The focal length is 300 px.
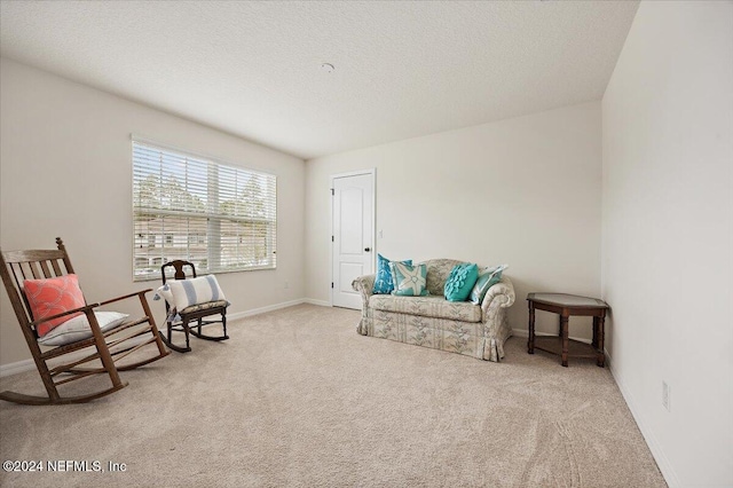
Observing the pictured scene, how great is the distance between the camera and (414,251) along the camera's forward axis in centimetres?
430

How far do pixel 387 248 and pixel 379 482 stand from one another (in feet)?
11.0

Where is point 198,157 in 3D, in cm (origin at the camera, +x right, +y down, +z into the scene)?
(-217, -112, 385)

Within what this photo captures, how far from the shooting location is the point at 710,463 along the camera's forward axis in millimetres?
1073

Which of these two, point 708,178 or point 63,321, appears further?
point 63,321

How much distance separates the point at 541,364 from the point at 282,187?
428cm

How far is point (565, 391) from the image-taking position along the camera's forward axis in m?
2.17

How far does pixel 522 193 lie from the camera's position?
3.56 meters

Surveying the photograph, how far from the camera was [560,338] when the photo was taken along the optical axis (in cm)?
311

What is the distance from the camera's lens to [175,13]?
6.39 feet

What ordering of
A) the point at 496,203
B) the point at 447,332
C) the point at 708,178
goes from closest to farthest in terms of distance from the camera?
the point at 708,178 < the point at 447,332 < the point at 496,203

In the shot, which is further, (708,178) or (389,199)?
(389,199)

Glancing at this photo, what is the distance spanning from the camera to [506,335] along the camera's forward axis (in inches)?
131

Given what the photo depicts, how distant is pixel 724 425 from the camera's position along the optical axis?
3.31ft

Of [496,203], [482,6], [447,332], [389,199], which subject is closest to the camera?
[482,6]

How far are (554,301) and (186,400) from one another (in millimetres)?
3102

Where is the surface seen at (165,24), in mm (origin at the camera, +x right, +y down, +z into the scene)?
(-1386, -1512, 2055)

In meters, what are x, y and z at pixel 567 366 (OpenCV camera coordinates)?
(1.76, 1.07, 2.61)

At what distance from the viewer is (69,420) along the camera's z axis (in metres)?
1.83

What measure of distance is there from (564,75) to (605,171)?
1045mm

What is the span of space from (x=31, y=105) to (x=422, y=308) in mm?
4019

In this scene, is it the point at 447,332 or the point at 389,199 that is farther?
the point at 389,199

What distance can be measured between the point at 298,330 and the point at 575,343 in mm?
3021
